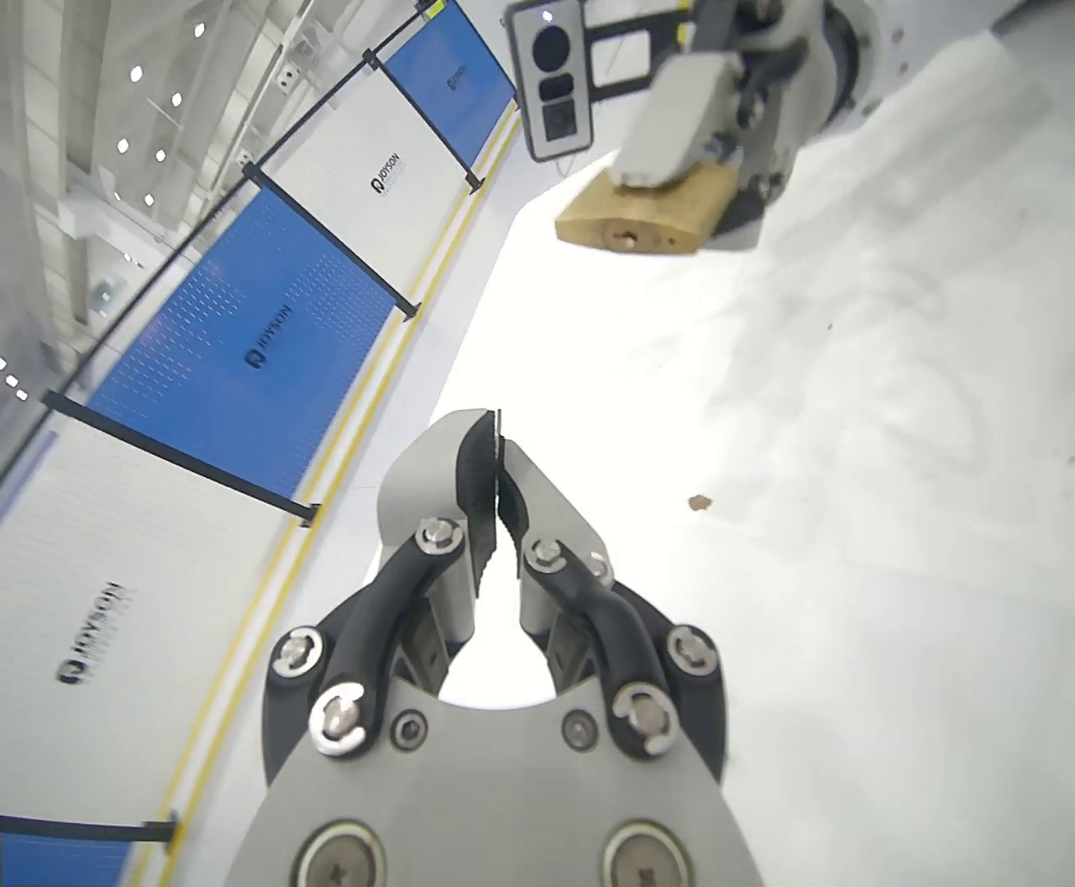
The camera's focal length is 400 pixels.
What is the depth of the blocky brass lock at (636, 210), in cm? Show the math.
True size ≈ 4.4 cm
Edges: (563, 210), (723, 210)
Size in the image = 723 - 563 = 160 px
Distance = focal length × true size / size in the image = 400 × 4.4 / 160 = 11.0 cm
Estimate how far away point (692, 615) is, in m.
0.224
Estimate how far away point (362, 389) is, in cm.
240.5
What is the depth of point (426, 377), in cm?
207.6
